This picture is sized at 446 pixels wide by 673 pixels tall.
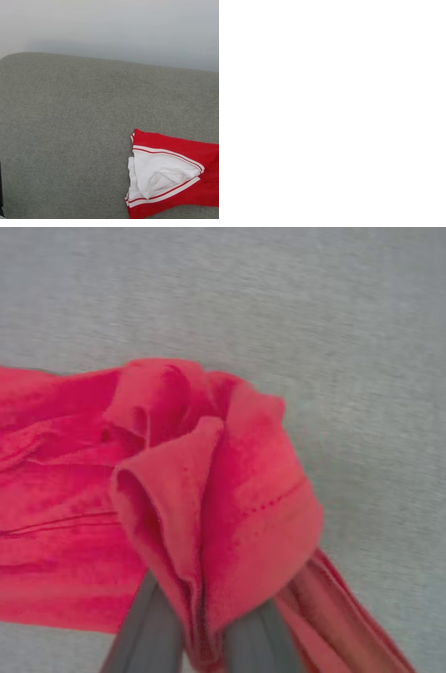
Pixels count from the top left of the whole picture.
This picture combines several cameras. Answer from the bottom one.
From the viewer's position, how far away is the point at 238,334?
17.0cm

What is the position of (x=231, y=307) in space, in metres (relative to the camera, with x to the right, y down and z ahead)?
(0.004, -0.080, 0.172)

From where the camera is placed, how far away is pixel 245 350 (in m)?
0.170

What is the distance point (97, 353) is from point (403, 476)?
0.178m

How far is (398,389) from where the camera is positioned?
0.174m

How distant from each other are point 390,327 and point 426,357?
0.026 metres

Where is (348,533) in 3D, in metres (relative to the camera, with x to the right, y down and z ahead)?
(0.065, 0.044, 0.164)

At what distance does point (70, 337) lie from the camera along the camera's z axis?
16.4 cm

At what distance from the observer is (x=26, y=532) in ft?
0.475

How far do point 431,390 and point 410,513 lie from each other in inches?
2.72

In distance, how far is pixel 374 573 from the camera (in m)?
0.163

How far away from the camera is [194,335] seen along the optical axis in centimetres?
16.8

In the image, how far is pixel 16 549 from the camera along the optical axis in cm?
14.3

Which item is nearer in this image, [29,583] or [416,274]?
[29,583]

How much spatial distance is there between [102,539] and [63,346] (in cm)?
10.8

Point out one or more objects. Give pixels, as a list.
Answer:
- red cloth (200,500)
